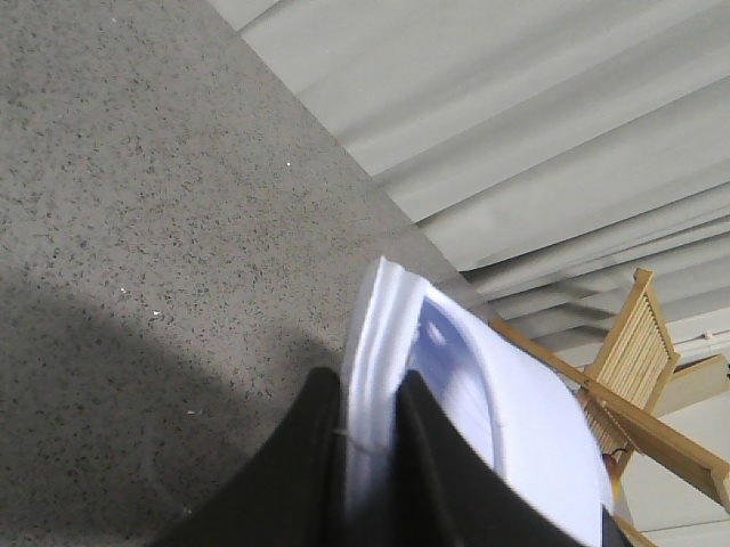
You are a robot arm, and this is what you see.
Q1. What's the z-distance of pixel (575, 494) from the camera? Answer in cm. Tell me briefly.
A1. The camera is separated from pixel (575, 494) by 13.1 cm.

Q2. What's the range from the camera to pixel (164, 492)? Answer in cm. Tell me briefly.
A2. Pixel (164, 492) lies at roughly 30.1 cm from the camera.

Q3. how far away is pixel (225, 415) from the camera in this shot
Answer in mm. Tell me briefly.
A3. In this image, the depth of pixel (225, 415) is roughly 358 mm.

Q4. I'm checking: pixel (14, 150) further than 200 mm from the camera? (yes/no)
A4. yes

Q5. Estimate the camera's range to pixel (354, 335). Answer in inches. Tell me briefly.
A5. The z-distance from the camera to pixel (354, 335) is 4.4 in.

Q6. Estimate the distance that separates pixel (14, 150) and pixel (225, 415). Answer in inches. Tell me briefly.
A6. The actual distance between pixel (14, 150) and pixel (225, 415) is close to 7.6 in.

